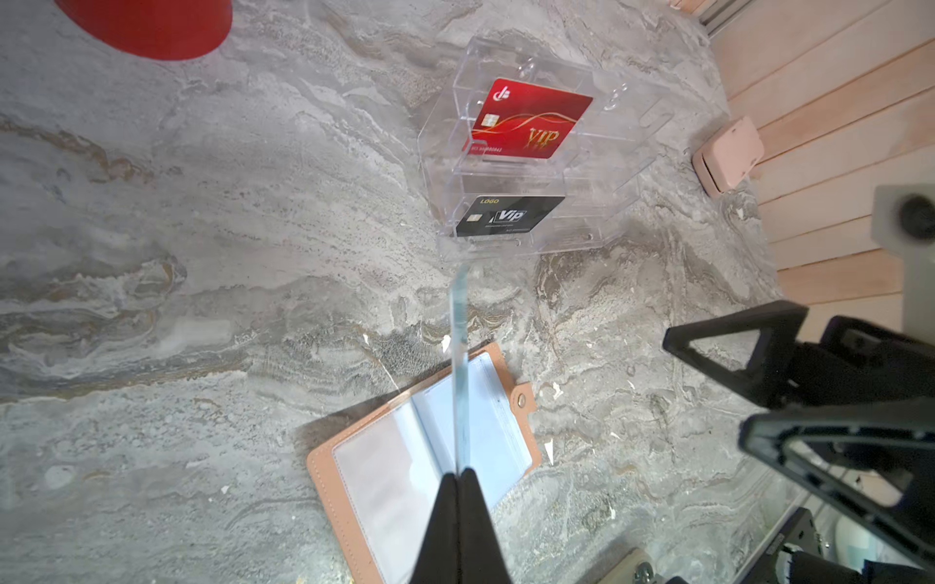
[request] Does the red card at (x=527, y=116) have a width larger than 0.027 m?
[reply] yep
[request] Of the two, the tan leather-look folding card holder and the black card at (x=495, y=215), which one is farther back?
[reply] black card
